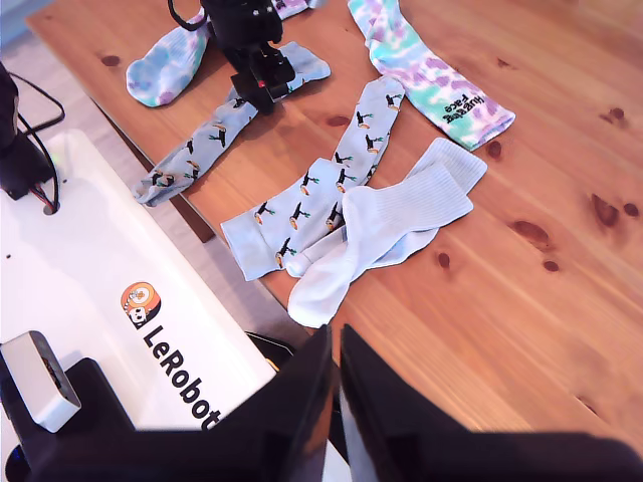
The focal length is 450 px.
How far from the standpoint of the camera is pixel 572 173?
491 millimetres

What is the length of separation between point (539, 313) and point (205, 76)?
1.647 feet

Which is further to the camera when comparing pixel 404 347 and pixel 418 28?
pixel 418 28

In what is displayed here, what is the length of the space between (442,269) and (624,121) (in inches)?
11.03

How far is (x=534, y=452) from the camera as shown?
0.177 feet

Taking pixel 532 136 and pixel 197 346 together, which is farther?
pixel 532 136

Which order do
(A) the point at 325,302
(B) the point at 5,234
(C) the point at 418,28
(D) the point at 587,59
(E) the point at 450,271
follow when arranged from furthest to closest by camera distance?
(C) the point at 418,28 > (D) the point at 587,59 > (B) the point at 5,234 > (E) the point at 450,271 > (A) the point at 325,302

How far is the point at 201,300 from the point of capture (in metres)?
0.45

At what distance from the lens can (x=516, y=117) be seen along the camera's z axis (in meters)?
0.53

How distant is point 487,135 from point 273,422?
498 millimetres

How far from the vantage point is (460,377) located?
1.342 feet

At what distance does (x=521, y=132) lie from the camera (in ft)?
1.71

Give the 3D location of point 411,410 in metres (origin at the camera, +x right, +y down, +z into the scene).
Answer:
(0.015, 0.031, 0.084)

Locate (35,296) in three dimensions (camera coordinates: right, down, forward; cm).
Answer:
(-29.7, 5.4, 46.4)

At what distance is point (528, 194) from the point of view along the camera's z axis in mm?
485

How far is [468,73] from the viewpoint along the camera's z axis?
570mm

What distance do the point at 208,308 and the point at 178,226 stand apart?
1.01 meters

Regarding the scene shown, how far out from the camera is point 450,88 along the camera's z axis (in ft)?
1.81

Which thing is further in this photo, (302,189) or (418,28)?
(418,28)

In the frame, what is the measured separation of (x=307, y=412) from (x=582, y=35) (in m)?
0.66

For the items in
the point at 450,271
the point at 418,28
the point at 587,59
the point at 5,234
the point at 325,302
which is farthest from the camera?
the point at 418,28

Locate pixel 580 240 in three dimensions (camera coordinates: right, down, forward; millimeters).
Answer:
(251, -3, 455)

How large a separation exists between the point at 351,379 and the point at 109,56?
70.4cm
